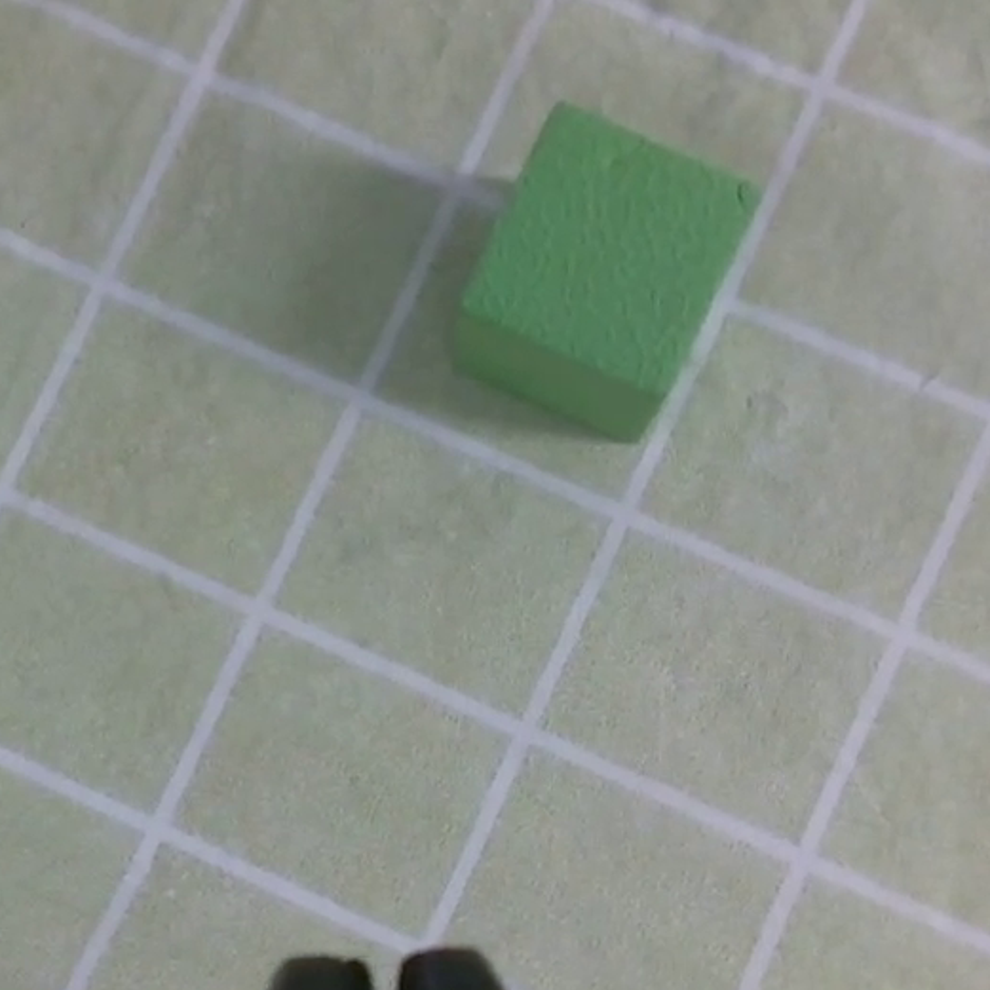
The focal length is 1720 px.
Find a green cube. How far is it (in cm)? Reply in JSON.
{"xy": [610, 253], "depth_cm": 26.2}
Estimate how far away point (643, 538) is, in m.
0.29
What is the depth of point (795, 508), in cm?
29.2
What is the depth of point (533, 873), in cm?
28.7
